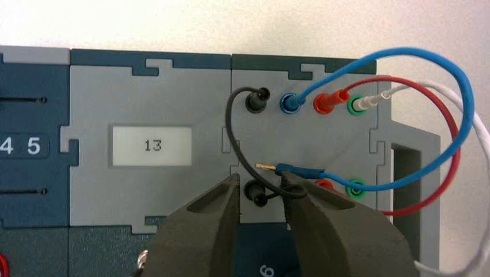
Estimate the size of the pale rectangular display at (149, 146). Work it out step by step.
Actual size ≈ 4.9 cm
Edges: (112, 146), (191, 146)
Apparent size = 191 - 112 = 79 px
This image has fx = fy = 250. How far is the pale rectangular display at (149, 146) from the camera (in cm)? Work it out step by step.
Distance = focal length × actual size / apparent size = 250 × 4.9 / 79 = 15.5 cm
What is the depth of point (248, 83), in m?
0.162
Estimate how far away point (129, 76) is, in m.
0.156
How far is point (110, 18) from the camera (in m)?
0.237
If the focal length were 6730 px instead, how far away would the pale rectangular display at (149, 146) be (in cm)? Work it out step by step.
Distance = focal length × actual size / apparent size = 6730 × 4.9 / 79 = 417.4 cm
